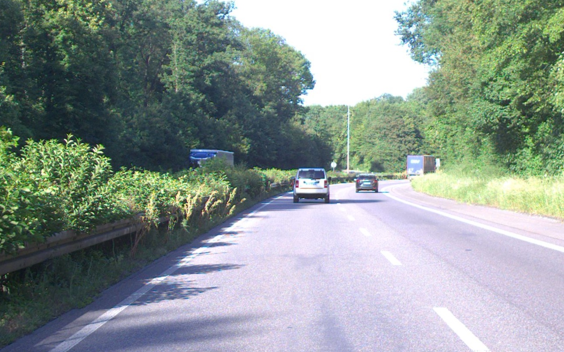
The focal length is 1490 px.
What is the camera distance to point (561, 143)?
70.0 m

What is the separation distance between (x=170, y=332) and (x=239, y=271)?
8576 millimetres

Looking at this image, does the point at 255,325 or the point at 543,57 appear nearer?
the point at 255,325

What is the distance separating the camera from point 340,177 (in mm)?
74351

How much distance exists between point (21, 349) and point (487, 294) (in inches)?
291

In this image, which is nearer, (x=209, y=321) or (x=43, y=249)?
(x=209, y=321)

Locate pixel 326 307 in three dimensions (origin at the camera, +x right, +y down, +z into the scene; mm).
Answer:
(505, 1470, 16745)

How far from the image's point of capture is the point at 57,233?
16508mm

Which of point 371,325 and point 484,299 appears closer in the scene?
point 371,325

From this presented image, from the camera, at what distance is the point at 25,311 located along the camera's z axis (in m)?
14.9

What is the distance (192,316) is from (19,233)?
6.71ft

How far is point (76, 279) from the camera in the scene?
733 inches

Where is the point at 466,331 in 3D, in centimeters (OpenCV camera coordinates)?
(177, 148, 1420)

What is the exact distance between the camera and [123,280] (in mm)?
20264

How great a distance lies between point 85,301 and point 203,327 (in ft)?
8.58

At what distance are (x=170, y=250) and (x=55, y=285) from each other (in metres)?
10.7

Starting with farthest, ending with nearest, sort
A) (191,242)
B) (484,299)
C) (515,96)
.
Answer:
(515,96)
(191,242)
(484,299)

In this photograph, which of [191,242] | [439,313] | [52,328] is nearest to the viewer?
[52,328]

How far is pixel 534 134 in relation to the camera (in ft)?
261

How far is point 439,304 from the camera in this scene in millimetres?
17062

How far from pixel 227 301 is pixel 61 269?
2.03m

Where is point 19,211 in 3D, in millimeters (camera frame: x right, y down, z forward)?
(-2606, 354, 14875)

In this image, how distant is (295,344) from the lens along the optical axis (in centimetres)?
1319
